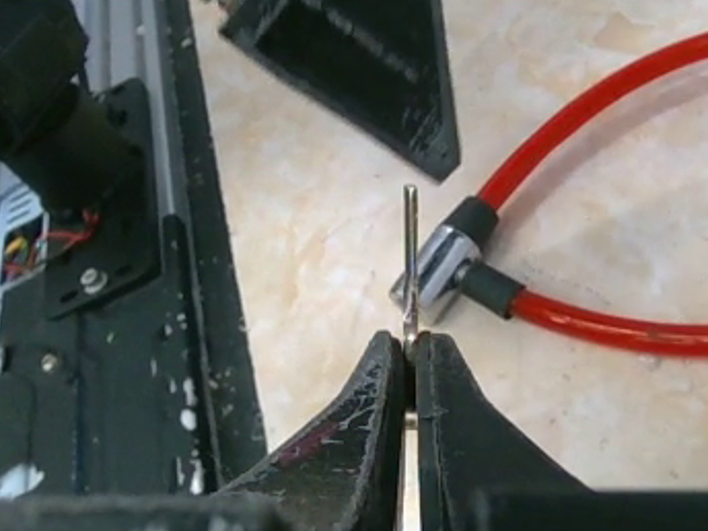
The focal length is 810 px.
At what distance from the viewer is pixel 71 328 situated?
45.5 cm

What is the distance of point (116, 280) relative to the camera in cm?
45.8

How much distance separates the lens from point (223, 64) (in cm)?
57.1

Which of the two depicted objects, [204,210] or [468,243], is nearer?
[468,243]

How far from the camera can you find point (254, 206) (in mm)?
465

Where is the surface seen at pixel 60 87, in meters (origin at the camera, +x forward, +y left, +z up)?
(0.452, 0.158, 0.097)

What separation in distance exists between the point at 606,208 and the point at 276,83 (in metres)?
0.253

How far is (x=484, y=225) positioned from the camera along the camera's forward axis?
0.362 meters

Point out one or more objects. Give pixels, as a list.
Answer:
- thin metal key (406, 256)

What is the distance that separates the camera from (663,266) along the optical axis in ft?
1.086

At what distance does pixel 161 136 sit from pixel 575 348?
32.4 centimetres

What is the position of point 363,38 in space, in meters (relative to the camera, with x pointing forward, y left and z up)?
(0.237, -0.003, 0.067)

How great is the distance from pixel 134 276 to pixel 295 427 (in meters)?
0.145

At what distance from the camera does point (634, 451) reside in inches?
11.48

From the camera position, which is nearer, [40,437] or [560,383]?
[560,383]

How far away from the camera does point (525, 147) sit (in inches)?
14.84

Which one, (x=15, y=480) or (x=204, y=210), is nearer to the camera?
(x=15, y=480)

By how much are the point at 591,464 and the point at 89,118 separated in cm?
34.5
